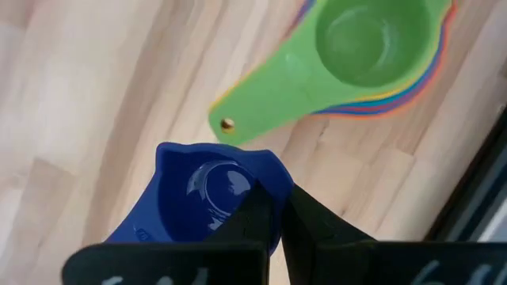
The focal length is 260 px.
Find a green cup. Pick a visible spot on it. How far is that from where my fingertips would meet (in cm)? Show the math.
Where the fingertips would meet: at (276, 187), depth ≈ 10.9 cm
Green cup: at (358, 51), depth ≈ 14.1 cm
Forward = object depth − fingertip depth = 14.1 − 10.9 = 3.2 cm
Right of the fingertips ≈ 4.9 cm
Down from the fingertips ≈ -7.0 cm
Straight-line distance = √(forward² + right² + down²) = √(3.2² + 4.9² + (-7.0)²) = 9.1 cm
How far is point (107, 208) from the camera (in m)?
0.24
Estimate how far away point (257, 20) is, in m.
0.20
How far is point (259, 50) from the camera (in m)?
0.21
